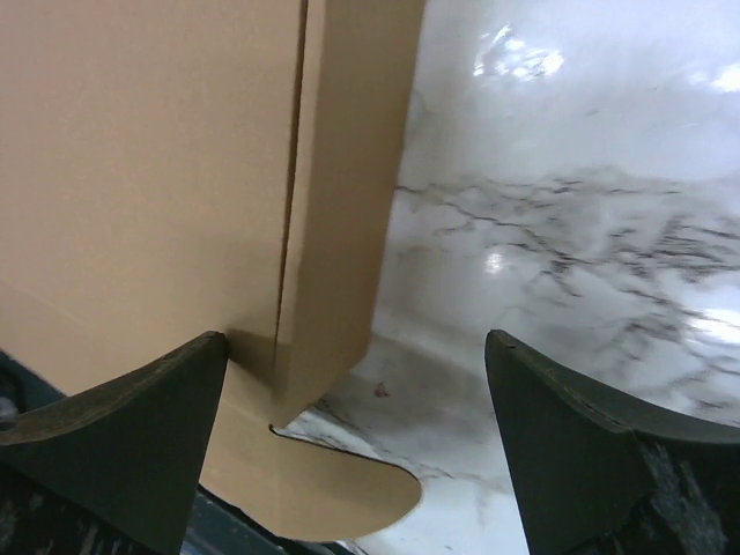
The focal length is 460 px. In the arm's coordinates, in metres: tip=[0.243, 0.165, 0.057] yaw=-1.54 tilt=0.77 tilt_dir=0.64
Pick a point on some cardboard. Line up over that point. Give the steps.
Cardboard: pixel (201, 149)
Spot straight below the gripper: (409, 303)
Gap right in the picture ~ -0.037 m
Gap up in the picture ~ 0.060 m
Picture right, in the arm's axes = (cos(yaw), sin(yaw)) = (cos(-1.54), sin(-1.54)) = (0.031, -1.000)
Picture up, in the arm's axes = (-sin(yaw), cos(yaw)) = (1.000, 0.031)
Move = gap right * picture right + gap up * picture up = -0.037 * (0.031, -1.000) + 0.060 * (1.000, 0.031) = (0.059, 0.039) m
Goal = tip + move = (0.243, 0.165) + (0.059, 0.039) = (0.302, 0.204) m
Distance to move = sqrt(0.059**2 + 0.039**2) = 0.071 m
Lined up to begin with (within 0.02 m)? 0.071 >= 0.02, so no
